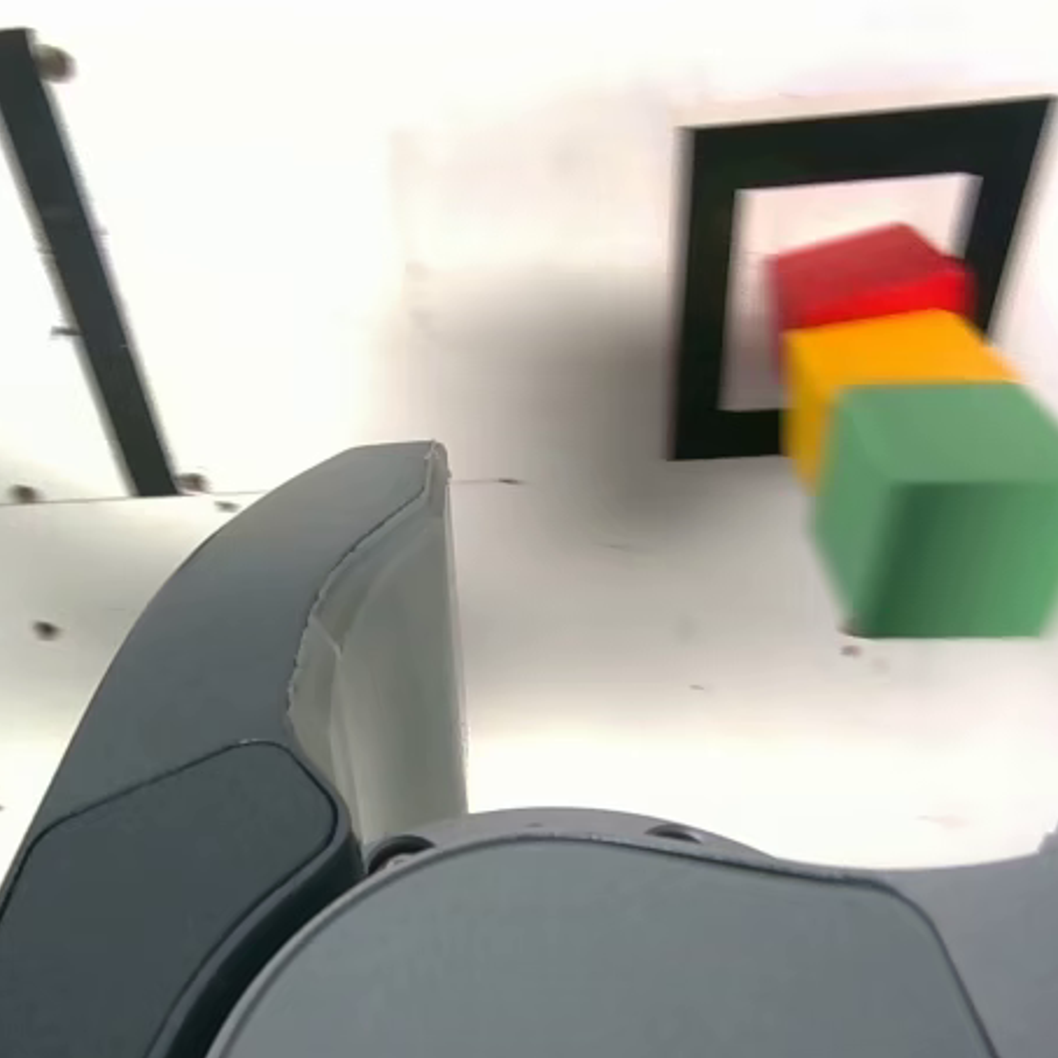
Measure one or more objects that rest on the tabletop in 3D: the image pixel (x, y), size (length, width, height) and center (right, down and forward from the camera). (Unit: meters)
1. red cube: [886, 271], [0.045, 0.014, 0.041], [0.088, -0.068, 0.257] m

